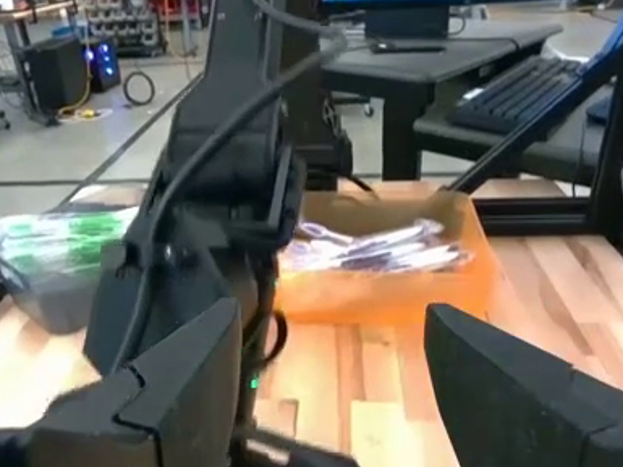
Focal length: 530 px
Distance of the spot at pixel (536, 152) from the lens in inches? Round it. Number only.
31
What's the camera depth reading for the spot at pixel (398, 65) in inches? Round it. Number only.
37
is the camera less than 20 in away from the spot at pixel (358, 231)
no
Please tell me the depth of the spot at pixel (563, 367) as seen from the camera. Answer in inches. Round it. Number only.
3
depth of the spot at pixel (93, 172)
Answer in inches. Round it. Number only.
124
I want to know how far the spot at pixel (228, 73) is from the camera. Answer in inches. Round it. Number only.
12
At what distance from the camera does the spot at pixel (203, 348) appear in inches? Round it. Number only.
3
